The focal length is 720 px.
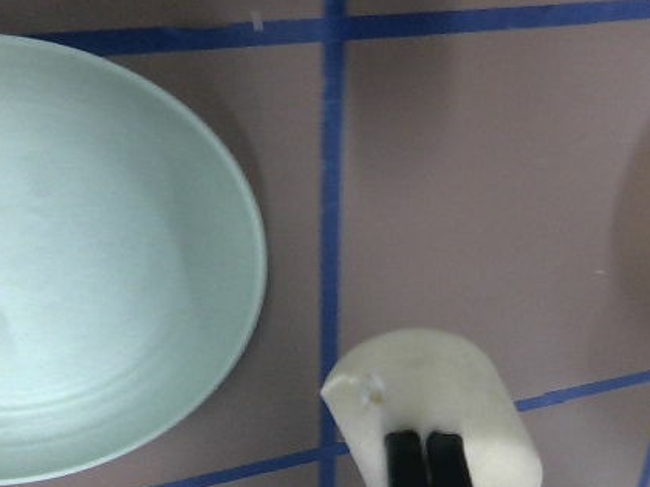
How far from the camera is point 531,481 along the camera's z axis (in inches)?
6.67

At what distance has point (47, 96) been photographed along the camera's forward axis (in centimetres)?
26.9

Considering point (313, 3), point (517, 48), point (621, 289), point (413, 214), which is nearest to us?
point (313, 3)

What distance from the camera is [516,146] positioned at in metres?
0.34

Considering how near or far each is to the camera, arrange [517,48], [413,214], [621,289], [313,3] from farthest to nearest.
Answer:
[621,289] > [413,214] > [517,48] > [313,3]

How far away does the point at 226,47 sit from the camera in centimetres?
28.1

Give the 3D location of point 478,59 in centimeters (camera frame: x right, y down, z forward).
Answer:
(6.8, -8.2, 31.2)

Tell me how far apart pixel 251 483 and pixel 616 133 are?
271mm

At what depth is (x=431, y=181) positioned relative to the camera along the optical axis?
1.108ft

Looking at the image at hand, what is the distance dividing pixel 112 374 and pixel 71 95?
13.4cm

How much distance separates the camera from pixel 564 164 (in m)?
0.35

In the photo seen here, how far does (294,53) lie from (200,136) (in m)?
0.05

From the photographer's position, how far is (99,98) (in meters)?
0.27

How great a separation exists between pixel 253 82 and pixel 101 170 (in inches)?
2.75

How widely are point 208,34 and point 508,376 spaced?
263 mm

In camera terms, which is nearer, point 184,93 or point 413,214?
point 184,93

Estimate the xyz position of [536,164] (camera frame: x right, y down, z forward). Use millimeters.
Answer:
(105, -39, 349)

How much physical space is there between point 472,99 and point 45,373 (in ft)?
0.75

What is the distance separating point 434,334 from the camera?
7.16 inches

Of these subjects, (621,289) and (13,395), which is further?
(621,289)

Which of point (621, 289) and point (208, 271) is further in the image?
point (621, 289)

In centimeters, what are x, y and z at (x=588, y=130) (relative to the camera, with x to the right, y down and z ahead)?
(13.1, -5.6, 34.7)

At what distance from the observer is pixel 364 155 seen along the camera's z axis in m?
0.32
